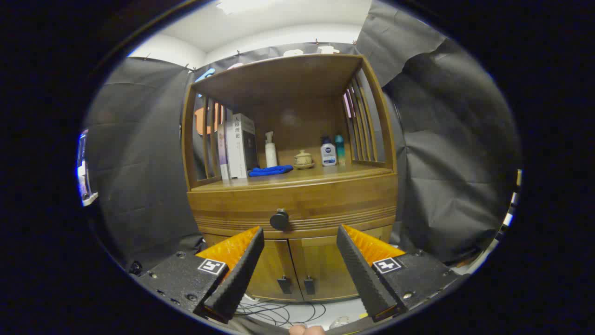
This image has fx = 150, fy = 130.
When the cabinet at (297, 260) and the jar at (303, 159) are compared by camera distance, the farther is the jar.
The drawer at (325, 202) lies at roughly 0.302m from the camera.
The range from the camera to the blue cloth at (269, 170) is 0.549m.
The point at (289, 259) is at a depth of 0.318m.
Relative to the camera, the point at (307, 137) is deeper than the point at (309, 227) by 0.388m.
